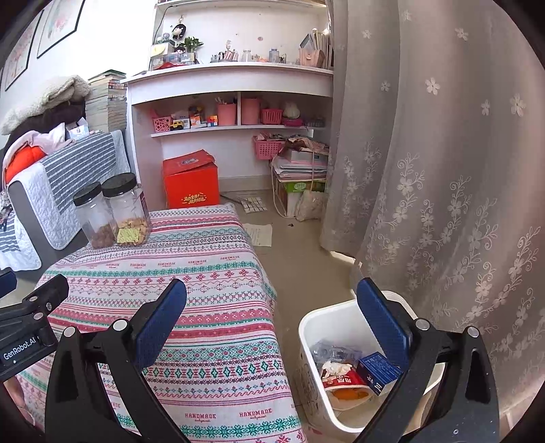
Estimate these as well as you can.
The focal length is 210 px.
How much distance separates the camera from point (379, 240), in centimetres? 52.6
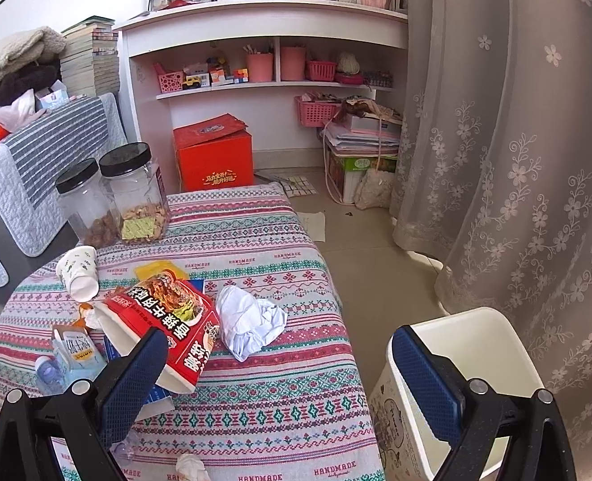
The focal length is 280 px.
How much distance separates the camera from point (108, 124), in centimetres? 82.9
